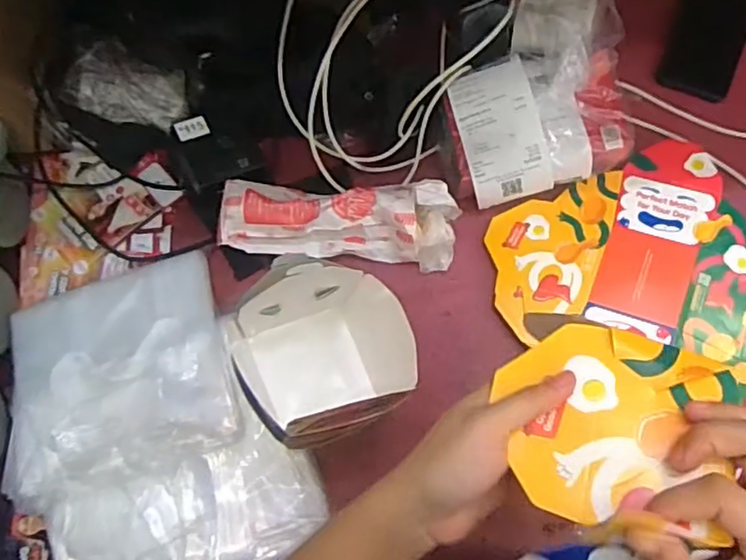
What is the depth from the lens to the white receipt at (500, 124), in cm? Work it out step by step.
Opposite edges: (483, 68), (522, 198)
Physical span parallel to the image plane ≈ 13.9 cm
Apparent span = √((522 - 483)² + (198 - 68)²) = 136 px
Focal length ≈ 610 px
Distance from the camera = focal length · physical span / apparent span = 610 · 13.9 / 136 = 62.3 cm
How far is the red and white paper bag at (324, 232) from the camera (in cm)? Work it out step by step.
Opposite edges: (221, 203), (453, 229)
Physical span parallel to the image plane ≈ 23.9 cm
Apparent span = √((453 - 221)² + (229 - 203)²) = 233 px
Distance from the camera = focal length · physical span / apparent span = 610 · 23.9 / 233 = 62.6 cm
